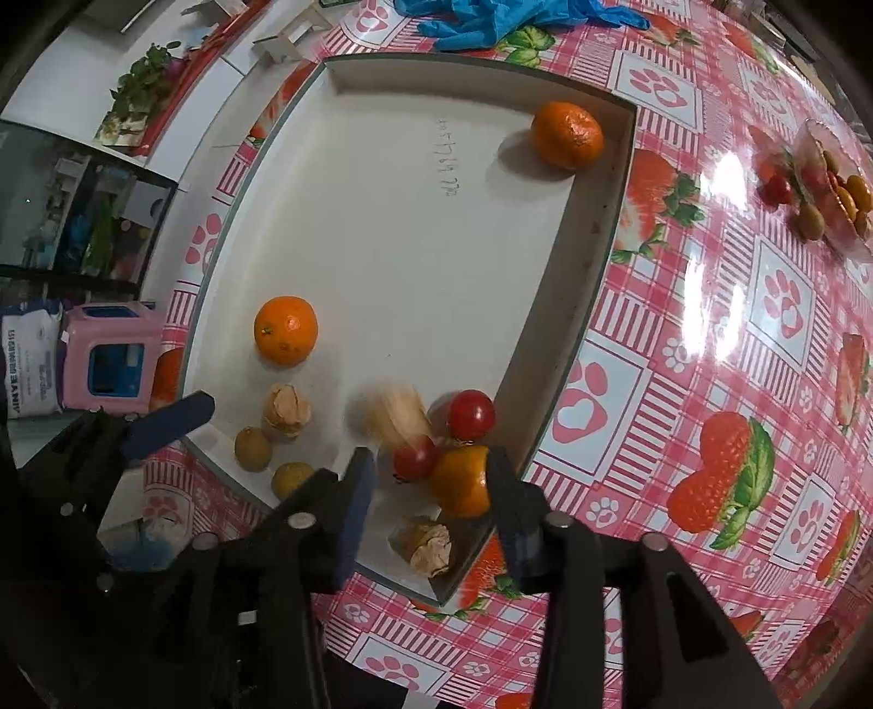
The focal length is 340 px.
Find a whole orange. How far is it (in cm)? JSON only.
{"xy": [568, 136], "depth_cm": 12.3}
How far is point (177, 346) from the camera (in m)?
0.194
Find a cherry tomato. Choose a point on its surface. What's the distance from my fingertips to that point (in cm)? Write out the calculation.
Where the fingertips would meet: pixel (431, 463), depth ≈ 12.9 cm
Cherry tomato: pixel (471, 417), depth ≈ 14.9 cm
Forward = object depth - fingertip depth = 14.9 - 12.9 = 2.0 cm
Right of the fingertips ≈ 1.8 cm
Down from the fingertips ≈ -1.6 cm
Total distance = √(forward² + right² + down²) = √(2.0² + 1.8² + (-1.6)²) = 3.1 cm
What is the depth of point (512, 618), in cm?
16.6
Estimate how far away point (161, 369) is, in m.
0.186
